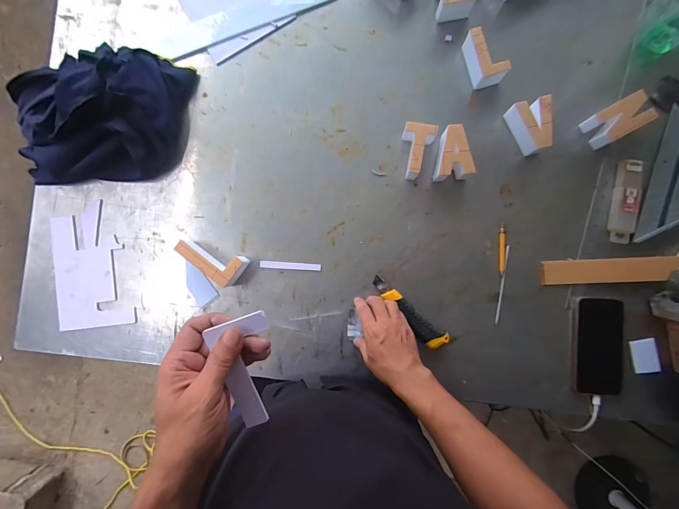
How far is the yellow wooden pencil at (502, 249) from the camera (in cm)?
55.1
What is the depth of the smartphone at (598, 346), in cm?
52.9
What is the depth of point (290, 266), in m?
0.565
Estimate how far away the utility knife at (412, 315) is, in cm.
54.5
